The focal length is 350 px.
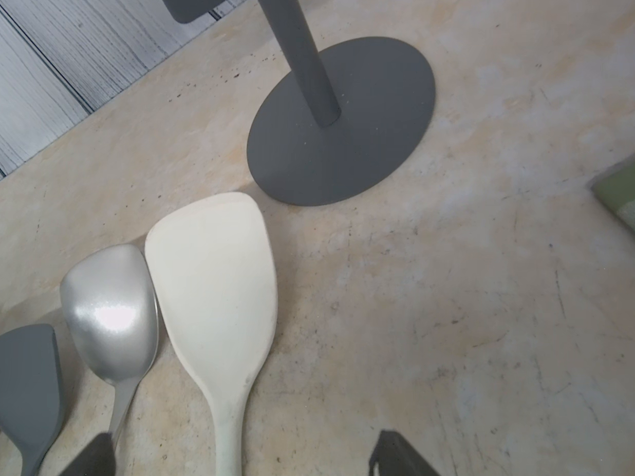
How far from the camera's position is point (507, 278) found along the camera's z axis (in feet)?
0.597

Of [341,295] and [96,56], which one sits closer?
[341,295]

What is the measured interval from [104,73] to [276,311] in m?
0.431

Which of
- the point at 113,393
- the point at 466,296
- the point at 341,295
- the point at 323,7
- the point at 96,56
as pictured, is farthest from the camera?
the point at 96,56

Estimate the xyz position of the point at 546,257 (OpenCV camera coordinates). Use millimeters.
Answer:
(100, 8, 180)

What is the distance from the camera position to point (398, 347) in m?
0.184

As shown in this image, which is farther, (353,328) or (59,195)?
(59,195)

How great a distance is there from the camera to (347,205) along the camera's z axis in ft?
0.745

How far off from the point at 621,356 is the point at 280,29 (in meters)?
0.203

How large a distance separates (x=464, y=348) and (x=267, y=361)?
102mm

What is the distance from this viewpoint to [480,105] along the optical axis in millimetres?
224

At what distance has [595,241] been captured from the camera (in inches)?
6.99

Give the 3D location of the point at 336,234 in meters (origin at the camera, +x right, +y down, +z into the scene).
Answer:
(0.009, -0.001, 0.221)

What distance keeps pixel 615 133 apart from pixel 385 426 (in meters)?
0.167

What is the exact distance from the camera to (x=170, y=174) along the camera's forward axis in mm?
309

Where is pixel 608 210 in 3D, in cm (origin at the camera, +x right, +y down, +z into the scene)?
(12.3, -1.1, 18.1)

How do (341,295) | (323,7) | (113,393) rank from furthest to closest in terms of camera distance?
(323,7) > (113,393) > (341,295)

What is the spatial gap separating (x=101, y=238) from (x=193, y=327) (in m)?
0.184

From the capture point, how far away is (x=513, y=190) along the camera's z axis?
197 millimetres

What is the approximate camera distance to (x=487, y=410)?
0.163m

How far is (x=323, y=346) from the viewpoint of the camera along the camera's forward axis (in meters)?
0.196

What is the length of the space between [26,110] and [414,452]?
60.9 centimetres

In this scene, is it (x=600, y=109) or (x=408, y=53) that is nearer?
(x=600, y=109)
